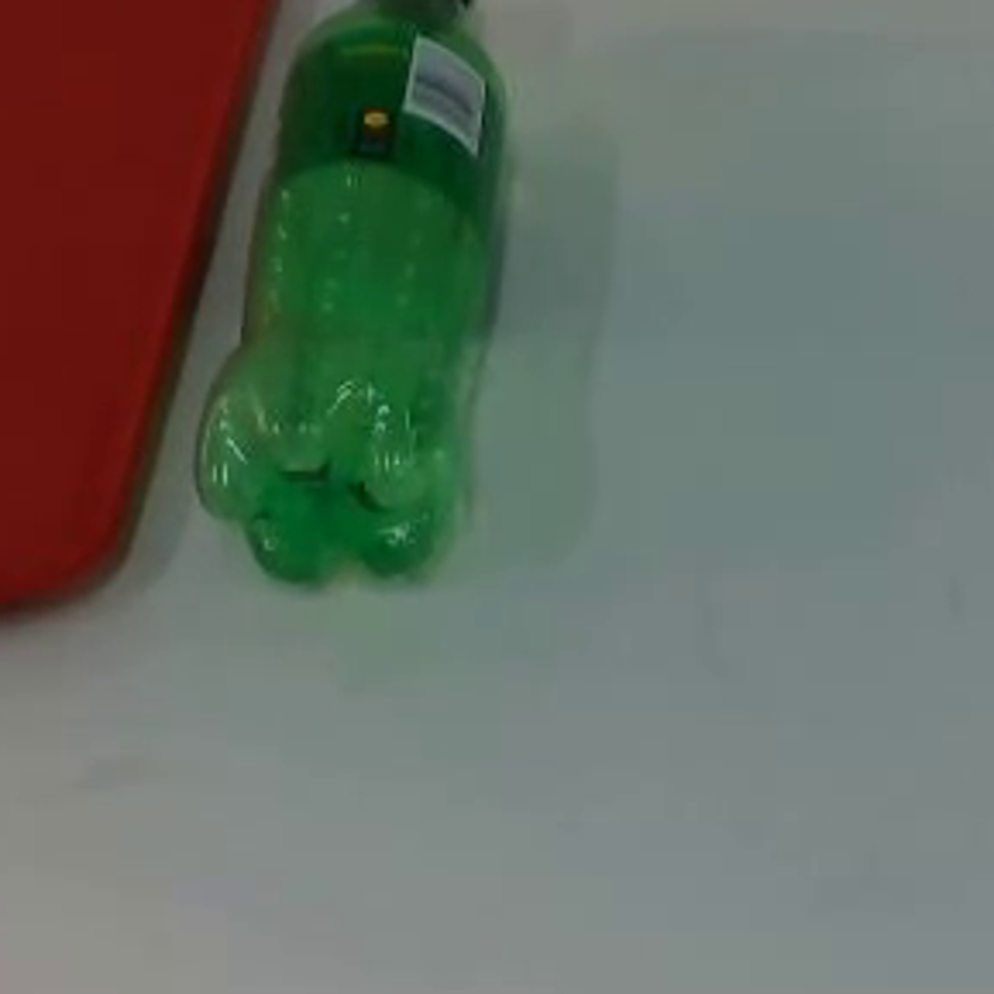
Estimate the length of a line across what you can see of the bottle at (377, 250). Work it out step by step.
Physical size ≈ 5.9 cm
Edges: (254, 234), (490, 265)
Size in pixels = √((490 - 254)² + (265 - 234)²) = 238 px
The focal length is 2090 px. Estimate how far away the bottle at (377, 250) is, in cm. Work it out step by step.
Depth = focal length · physical size / size in pixels = 2090 · 5.9 / 238 = 51.8 cm
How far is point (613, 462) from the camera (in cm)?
53.9
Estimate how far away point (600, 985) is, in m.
0.44
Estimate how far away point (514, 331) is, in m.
0.57
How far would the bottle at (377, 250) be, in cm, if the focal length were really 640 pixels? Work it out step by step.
Depth = focal length · physical size / size in pixels = 640 · 5.9 / 238 = 15.9 cm
